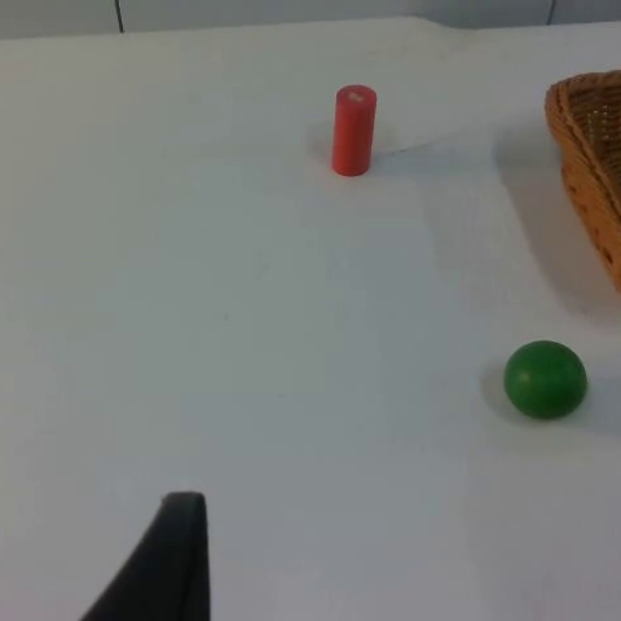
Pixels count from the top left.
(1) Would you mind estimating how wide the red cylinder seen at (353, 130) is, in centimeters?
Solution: roughly 2.8 cm
